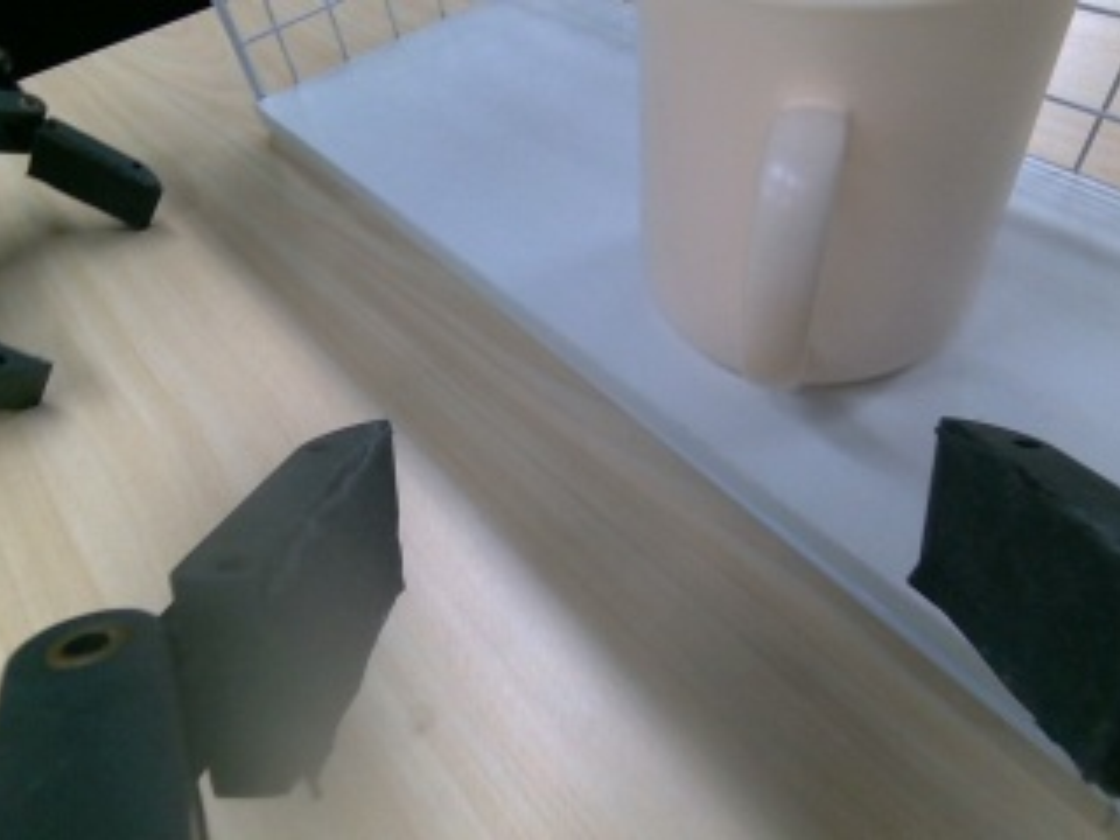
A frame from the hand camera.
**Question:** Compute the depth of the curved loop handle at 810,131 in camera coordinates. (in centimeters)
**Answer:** I'd estimate 13.0 centimeters.

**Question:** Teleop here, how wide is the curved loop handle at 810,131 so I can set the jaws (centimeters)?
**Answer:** 1.2 centimeters wide.

